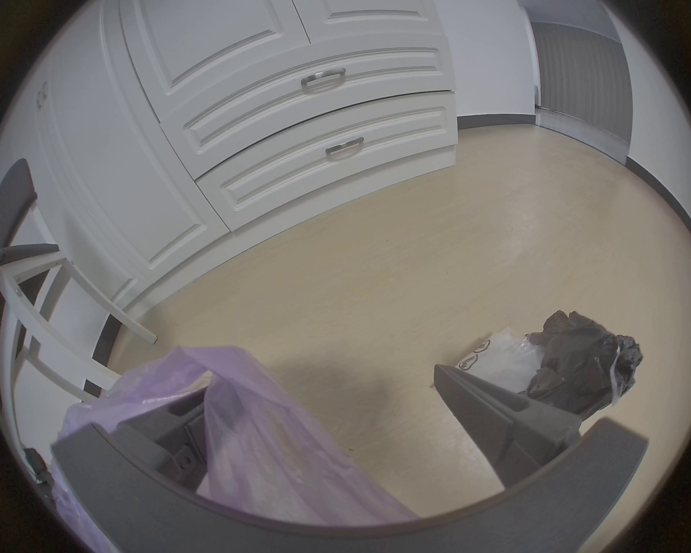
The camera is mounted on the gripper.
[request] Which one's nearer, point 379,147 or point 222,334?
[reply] Point 222,334
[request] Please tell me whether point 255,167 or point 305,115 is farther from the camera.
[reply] Point 255,167
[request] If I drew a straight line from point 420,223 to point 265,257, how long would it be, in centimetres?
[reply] 41.5 centimetres
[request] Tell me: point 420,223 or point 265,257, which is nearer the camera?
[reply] Point 420,223
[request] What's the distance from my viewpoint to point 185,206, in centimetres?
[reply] 40.2 centimetres
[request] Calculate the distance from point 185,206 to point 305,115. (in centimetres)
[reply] 40.3 centimetres
